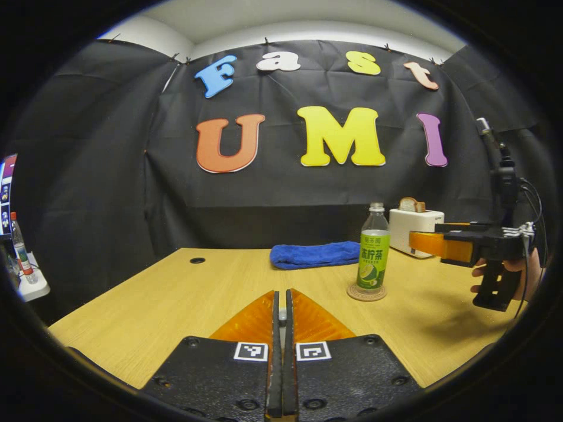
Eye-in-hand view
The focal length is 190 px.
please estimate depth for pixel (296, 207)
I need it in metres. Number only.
0.669
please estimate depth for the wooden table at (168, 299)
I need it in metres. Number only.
0.296
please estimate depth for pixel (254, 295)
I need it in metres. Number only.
0.348
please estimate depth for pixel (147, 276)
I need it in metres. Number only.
0.385
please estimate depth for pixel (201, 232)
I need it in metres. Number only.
0.718
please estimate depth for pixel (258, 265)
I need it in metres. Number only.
0.522
